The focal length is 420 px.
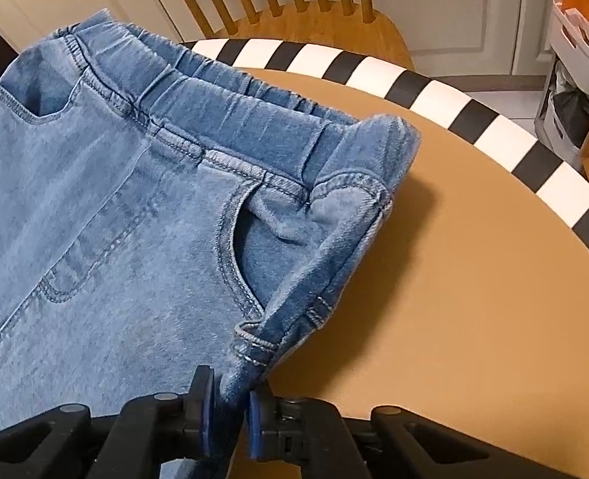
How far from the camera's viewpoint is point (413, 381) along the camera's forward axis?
166 mm

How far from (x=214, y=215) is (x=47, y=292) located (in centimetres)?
10.8

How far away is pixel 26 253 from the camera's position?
0.724 feet

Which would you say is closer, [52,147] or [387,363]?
[387,363]

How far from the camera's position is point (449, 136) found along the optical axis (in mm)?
217

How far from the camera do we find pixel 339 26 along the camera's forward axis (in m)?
0.74

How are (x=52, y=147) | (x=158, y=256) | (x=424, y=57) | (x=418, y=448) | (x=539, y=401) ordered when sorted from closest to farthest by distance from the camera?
(x=418, y=448)
(x=539, y=401)
(x=158, y=256)
(x=52, y=147)
(x=424, y=57)

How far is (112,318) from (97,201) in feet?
0.25

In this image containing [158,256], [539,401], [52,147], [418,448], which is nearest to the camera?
[418,448]

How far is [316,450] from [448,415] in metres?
0.11

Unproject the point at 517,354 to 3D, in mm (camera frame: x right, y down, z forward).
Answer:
(98, 46, 161)

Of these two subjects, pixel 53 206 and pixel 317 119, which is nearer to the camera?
pixel 317 119

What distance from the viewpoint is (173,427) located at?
87 mm

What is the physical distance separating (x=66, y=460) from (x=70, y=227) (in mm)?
186

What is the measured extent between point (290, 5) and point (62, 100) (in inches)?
26.87

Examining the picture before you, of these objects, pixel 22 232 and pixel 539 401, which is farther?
pixel 22 232

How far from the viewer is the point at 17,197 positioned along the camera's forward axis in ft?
0.79

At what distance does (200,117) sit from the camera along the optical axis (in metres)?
0.22

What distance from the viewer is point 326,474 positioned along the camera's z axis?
0.06 meters

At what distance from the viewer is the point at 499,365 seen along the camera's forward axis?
161mm

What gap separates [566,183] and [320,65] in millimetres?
171

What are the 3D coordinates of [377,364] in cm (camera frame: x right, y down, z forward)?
(3.6, 5.2, 17.3)

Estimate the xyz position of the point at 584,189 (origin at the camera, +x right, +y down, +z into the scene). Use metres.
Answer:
(0.154, -0.029, 0.185)
